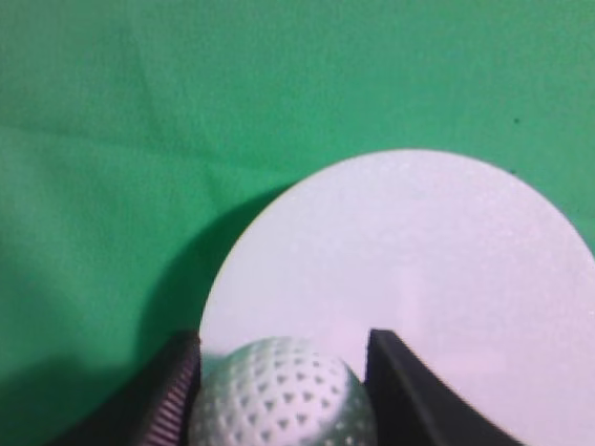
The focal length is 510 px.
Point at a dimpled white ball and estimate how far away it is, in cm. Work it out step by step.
Location: (282, 432)
Opposite edges: (191, 420), (374, 420)
Apparent size = 374 - 191 = 183 px
Actual size ≈ 3.5 cm
Distance from the camera = focal length × actual size / apparent size = 510 × 3.5 / 183 = 9.8 cm
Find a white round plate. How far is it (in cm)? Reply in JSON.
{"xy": [427, 246], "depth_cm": 15.0}
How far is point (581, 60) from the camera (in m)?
0.157
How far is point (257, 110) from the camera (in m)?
0.165
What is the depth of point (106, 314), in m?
0.164
